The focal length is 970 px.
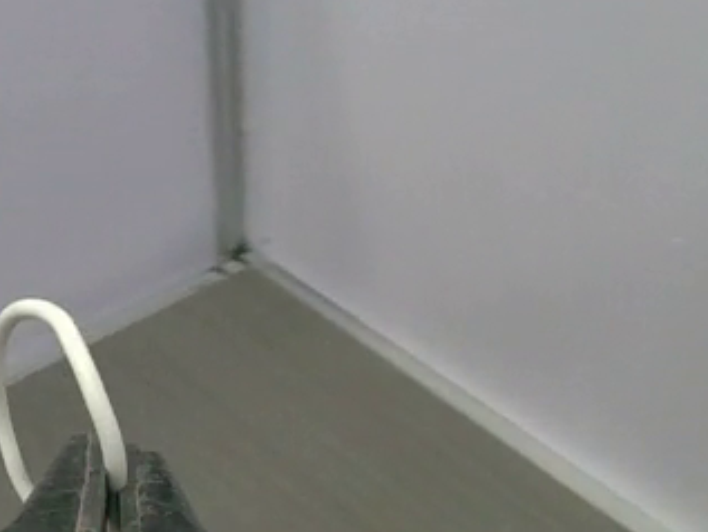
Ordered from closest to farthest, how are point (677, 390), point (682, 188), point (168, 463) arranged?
1. point (682, 188)
2. point (677, 390)
3. point (168, 463)

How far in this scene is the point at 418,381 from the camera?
0.954m

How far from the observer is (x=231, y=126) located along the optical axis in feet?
3.452

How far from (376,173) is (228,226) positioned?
0.255m

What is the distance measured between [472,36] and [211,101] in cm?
34.1

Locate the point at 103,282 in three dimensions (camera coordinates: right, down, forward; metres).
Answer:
(-0.278, 0.017, 1.049)

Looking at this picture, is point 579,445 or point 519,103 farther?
point 579,445

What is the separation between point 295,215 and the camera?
1.051 meters

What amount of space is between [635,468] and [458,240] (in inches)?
9.28

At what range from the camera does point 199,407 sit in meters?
0.905

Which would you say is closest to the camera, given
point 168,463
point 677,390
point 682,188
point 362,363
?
point 682,188

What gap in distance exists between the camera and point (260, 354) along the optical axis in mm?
974

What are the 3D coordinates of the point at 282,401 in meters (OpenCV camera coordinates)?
(-0.070, 0.128, 0.919)

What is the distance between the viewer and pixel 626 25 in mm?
704

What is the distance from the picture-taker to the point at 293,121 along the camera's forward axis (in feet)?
3.270

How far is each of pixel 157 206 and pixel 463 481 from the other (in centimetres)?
44.6

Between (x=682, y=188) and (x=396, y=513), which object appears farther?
(x=396, y=513)

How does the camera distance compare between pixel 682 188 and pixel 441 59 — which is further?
pixel 441 59

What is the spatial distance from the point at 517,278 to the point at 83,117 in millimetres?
431

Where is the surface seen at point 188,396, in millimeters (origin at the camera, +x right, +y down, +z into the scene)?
(-159, 125, 915)

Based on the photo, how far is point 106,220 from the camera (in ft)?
3.314

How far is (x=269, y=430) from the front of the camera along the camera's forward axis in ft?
2.903

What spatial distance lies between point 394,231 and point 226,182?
0.237 m
